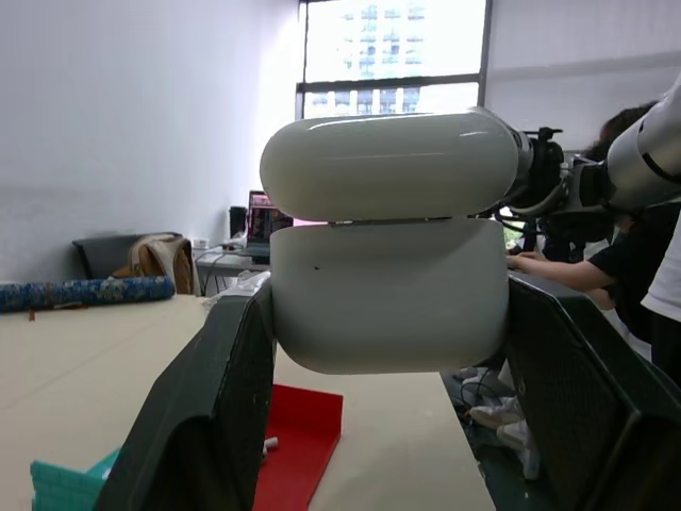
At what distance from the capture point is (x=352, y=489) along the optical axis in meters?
0.293

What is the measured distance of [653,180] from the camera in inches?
12.57

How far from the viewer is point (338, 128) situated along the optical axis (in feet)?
0.266

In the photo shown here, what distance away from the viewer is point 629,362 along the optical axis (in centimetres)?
6.1

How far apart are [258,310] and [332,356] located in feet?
0.062

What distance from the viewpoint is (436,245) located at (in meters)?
0.088

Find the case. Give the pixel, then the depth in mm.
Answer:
[388,287], 88 mm

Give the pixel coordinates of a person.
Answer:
(628,261)

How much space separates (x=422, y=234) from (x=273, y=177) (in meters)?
0.033

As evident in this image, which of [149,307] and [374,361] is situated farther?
[149,307]

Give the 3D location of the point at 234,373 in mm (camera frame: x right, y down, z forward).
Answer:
(-16, 18, 66)

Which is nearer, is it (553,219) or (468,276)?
(468,276)

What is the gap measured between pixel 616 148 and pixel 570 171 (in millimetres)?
43

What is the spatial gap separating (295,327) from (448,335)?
0.105 feet

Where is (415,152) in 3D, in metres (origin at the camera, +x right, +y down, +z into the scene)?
(0.015, -0.020, 0.079)

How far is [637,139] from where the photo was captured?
0.320 m

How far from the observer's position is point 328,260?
0.090 metres

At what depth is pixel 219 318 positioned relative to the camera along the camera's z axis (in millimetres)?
78
